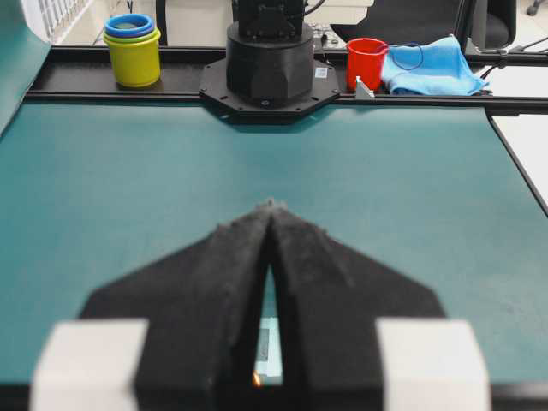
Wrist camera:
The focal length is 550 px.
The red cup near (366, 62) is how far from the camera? 87.4 centimetres
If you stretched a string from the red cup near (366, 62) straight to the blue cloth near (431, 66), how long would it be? 15.6 centimetres
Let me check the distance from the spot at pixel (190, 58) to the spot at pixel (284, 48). 29.0 centimetres
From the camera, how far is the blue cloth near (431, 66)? 95.8 centimetres
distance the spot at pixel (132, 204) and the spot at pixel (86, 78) 40.8 centimetres
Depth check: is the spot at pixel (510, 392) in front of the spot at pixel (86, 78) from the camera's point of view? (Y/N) Y
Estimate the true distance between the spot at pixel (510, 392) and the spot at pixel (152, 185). 59.4 centimetres
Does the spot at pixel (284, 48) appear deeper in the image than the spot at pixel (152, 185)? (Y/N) Y
